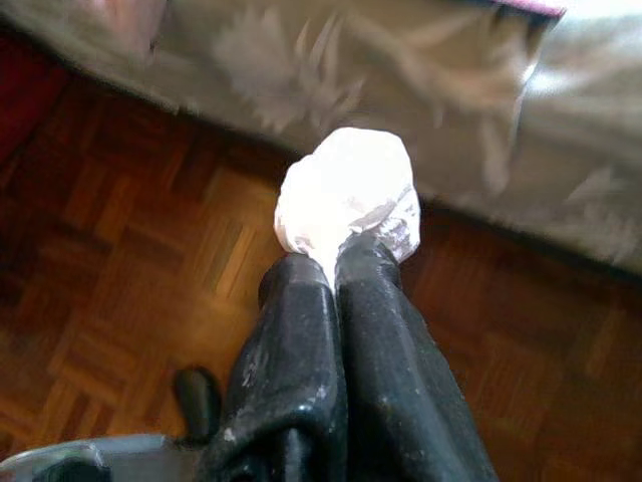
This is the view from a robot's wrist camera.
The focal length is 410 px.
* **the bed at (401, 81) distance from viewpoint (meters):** 0.267
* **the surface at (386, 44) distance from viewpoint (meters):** 0.253
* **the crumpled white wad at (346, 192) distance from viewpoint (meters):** 0.101
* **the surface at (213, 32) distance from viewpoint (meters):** 0.300
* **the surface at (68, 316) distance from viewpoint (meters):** 0.781
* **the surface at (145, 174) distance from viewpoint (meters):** 0.771
